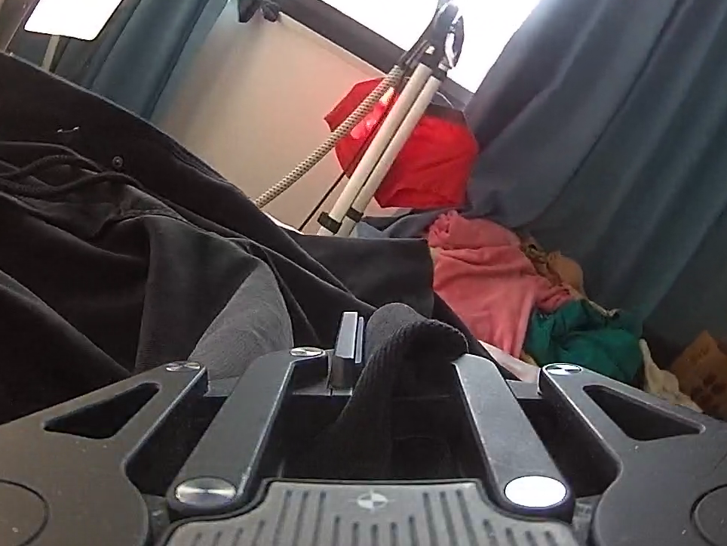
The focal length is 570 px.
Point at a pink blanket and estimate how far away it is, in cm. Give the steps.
Position in the image: (486, 279)
Edge pixels: (432, 223), (529, 318)
Size in the image = √((529 − 432)² + (318 − 223)²) = 136 px
Physical size ≈ 37.3 cm
Depth = focal length × physical size / size in the image = 570 × 37.3 / 136 = 156.3 cm
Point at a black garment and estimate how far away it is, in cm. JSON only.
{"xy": [9, 248], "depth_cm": 29.4}
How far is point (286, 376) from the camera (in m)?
0.094
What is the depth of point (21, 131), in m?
0.401
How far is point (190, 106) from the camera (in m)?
1.776
